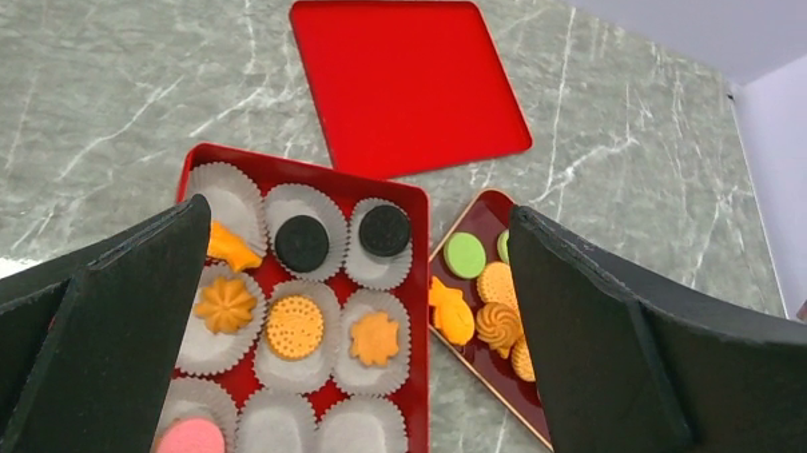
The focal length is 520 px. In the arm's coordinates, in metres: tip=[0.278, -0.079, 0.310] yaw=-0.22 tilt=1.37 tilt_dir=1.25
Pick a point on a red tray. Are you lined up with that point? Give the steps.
Red tray: at (270, 171)
Spot straight below the gripper: (195, 331)
Gap right in the picture ~ 0.033 m
Gap up in the picture ~ 0.121 m
Picture right, in the arm's axes = (cos(yaw), sin(yaw)) = (cos(-0.22), sin(-0.22)) = (0.976, -0.218)
Picture up, in the arm's axes = (-sin(yaw), cos(yaw)) = (0.218, 0.976)
Move = gap right * picture right + gap up * picture up = 0.033 * (0.976, -0.218) + 0.121 * (0.218, 0.976) = (0.059, 0.111) m
Goal = tip + move = (0.278, -0.079) + (0.059, 0.111) = (0.337, 0.032) m
Distance to move = sqrt(0.059**2 + 0.111**2) = 0.126 m
Lined up (within 0.02 m)? 0.126 >= 0.02, so no
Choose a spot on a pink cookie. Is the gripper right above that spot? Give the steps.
Pink cookie: at (190, 442)
Spot straight below the gripper: (195, 331)
Gap right in the picture ~ 0.004 m
Gap up in the picture ~ -0.072 m
Picture right, in the arm's axes = (cos(yaw), sin(yaw)) = (cos(-0.22), sin(-0.22)) = (0.976, -0.218)
Picture up, in the arm's axes = (-sin(yaw), cos(yaw)) = (0.218, 0.976)
Move = gap right * picture right + gap up * picture up = 0.004 * (0.976, -0.218) + (-0.072) * (0.218, 0.976) = (-0.012, -0.071) m
Goal = tip + move = (0.278, -0.079) + (-0.012, -0.071) = (0.266, -0.150) m
Distance to move = sqrt((-0.012)**2 + (-0.071)**2) = 0.072 m
Lined up (within 0.02 m)? 0.072 >= 0.02, so no
